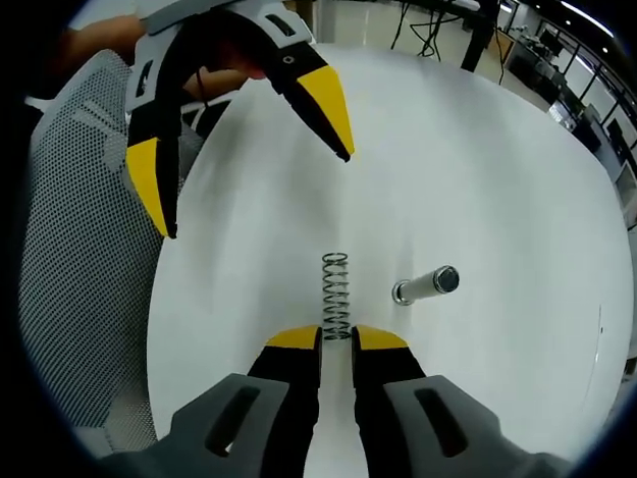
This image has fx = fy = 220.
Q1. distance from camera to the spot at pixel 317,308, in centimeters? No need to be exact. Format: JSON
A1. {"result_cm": 13}

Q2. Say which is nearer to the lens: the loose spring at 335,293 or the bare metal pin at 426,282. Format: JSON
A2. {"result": "bare metal pin"}

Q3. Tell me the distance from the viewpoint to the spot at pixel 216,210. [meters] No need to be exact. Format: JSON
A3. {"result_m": 0.16}

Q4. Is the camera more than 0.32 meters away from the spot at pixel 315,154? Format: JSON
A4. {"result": false}

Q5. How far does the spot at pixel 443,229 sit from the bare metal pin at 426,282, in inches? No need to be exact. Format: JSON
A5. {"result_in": 3}

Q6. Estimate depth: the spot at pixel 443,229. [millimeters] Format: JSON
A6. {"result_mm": 141}

